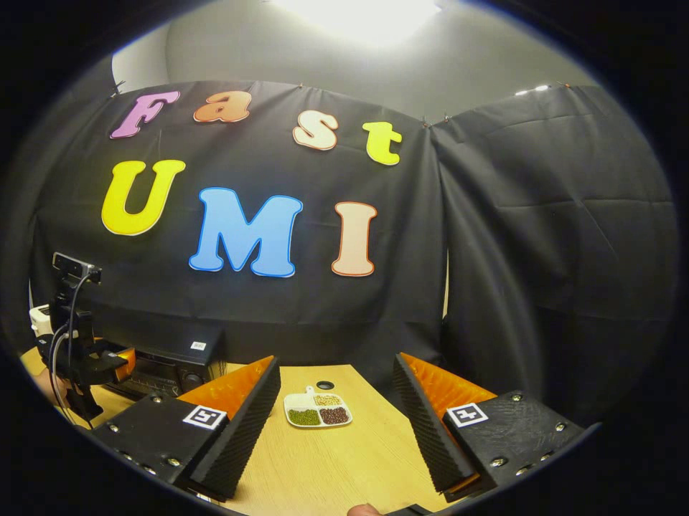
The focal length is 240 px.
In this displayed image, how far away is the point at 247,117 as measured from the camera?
0.71 meters

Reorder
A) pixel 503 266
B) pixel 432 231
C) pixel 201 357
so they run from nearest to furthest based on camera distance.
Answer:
pixel 201 357, pixel 503 266, pixel 432 231

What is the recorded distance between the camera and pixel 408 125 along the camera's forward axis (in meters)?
1.08

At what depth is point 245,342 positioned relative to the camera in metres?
0.66

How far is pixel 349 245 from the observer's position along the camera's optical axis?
2.688ft

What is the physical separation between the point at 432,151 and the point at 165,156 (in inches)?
48.34

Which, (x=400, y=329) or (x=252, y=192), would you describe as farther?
(x=400, y=329)

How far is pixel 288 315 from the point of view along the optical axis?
2.362 feet

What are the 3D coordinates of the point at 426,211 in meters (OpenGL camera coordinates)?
(0.357, 0.231, -0.935)

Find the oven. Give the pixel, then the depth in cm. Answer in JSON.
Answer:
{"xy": [174, 362], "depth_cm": 29.1}

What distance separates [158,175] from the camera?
0.56m

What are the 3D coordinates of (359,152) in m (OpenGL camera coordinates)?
(0.068, 0.520, -0.901)

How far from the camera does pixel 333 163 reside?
84.1 cm

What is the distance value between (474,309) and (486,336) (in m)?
0.13

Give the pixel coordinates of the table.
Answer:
(339, 466)

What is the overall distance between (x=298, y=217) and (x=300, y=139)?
15.18 inches

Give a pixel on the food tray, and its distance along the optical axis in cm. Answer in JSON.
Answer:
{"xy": [318, 412], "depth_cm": 42.4}

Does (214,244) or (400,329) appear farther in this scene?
(400,329)

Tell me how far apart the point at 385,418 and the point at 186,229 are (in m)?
0.84

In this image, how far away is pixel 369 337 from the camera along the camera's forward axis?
82.6 cm
